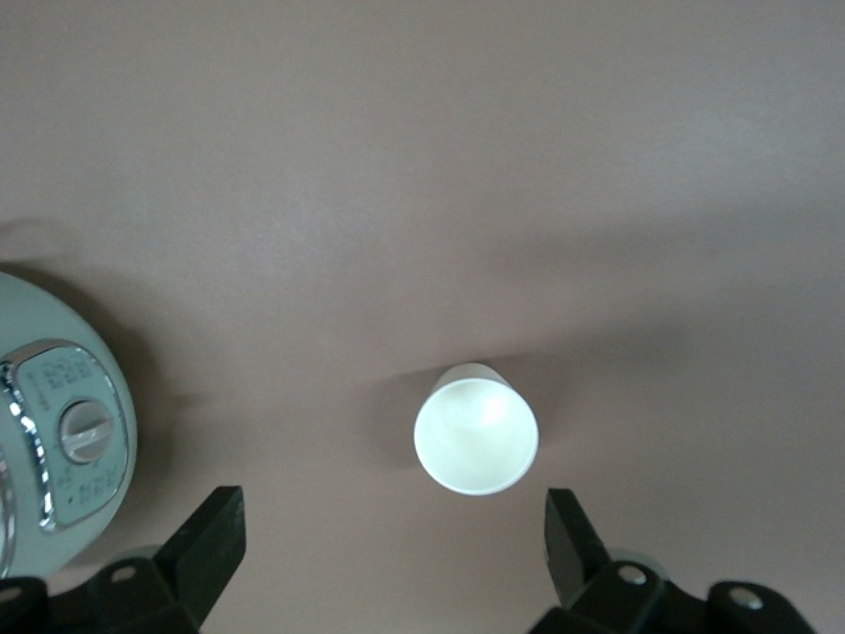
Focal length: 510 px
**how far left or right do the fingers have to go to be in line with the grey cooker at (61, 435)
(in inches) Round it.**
The horizontal offset in the image from the tool tip to the grey cooker at (61, 435) is 8 inches to the left.

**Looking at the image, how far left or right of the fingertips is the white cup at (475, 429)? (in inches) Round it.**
In the left-right direction, the white cup at (475, 429) is displaced from the claw by 2 inches to the right.

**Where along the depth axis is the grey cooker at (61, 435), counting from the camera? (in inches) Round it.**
The grey cooker at (61, 435) has a depth from the camera of 12 inches.

